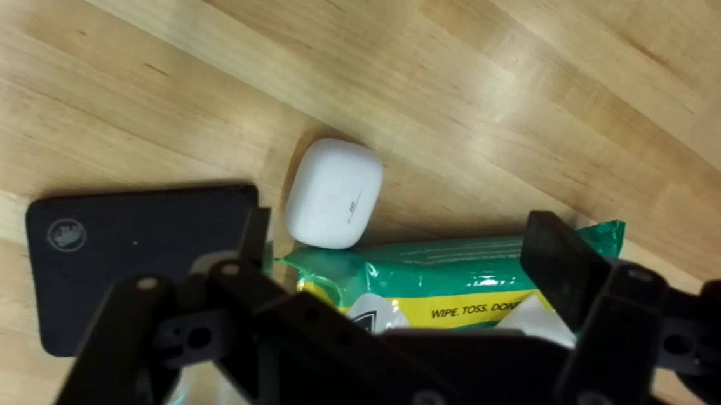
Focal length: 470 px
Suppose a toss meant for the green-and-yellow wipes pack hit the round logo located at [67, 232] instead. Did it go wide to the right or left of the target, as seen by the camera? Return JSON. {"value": "left"}
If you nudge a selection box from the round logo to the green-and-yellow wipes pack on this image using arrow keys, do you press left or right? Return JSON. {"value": "right"}
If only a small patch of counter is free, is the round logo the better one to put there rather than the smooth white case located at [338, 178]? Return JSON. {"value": "yes"}
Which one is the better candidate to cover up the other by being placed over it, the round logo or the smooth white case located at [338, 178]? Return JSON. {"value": "the smooth white case"}
